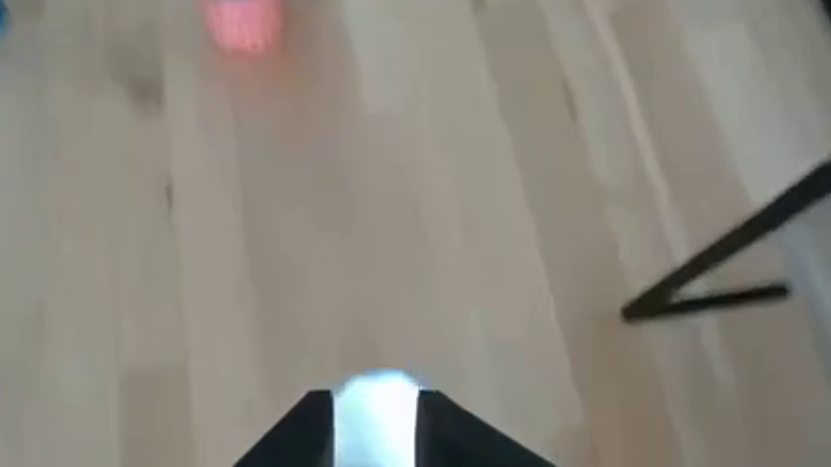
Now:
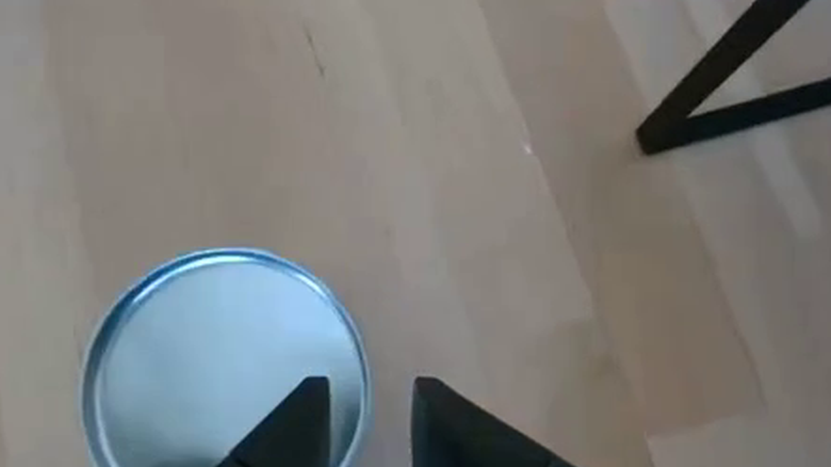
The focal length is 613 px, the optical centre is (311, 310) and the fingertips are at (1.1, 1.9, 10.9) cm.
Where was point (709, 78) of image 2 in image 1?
[678, 280]
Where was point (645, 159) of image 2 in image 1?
[626, 327]
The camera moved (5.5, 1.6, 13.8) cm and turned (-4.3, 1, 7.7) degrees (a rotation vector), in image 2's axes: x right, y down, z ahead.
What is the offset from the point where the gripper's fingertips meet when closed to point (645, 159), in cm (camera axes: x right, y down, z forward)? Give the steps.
In image 1: (626, 327)
Lens distortion: small
Without the rotation = (626, 327) rotated by (4.3, -1, -7.7) degrees = (610, 240)
Shift in y = 240 - 159 = 81 px
Pixels from centre = 240 - 310 = -70 px
Depth = (focal length * move down - pixels from centre * move ahead) / shift = (613 * 1.6 - (-70) * 13.8) / 81 = (980.8 - (-966)) / 81 = 1946.8 / 81 = 24.0 cm
Right of the camera = (x - centre x) * depth / focal length = (645 - 311) * 24.0 / 613 = 13.1 cm
Down from the camera = (y - centre y) * depth / focal length = (159 - 310) * 24.0 / 613 = -5.9 cm
Offset = (right, down, depth) - fingertips = (13.1, -5.9, 24.0) - (1.1, 1.9, 10.9) = (12.0, -7.8, 13.1) cm
Between the fingers? no
